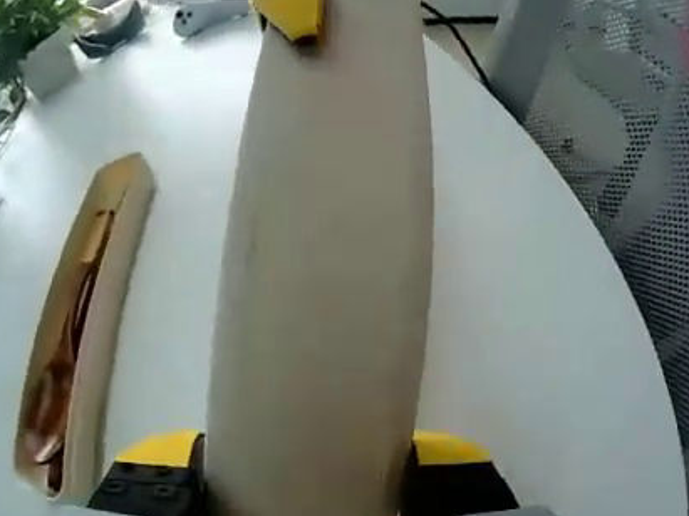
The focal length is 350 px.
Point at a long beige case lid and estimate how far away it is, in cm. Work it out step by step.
Location: (321, 302)
Edge pixels: (221, 280), (427, 303)
Size in pixels = √((427 − 221)² + (303 − 280)²) = 207 px
Actual size ≈ 4.9 cm
Depth = focal length × actual size / size in pixels = 350 × 4.9 / 207 = 8.3 cm
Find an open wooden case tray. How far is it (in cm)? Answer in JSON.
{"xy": [86, 319], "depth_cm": 17.3}
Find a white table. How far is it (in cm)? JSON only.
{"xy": [547, 352], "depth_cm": 13.0}
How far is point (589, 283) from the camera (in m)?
0.139
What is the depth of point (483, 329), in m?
0.142
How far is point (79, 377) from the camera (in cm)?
14.4
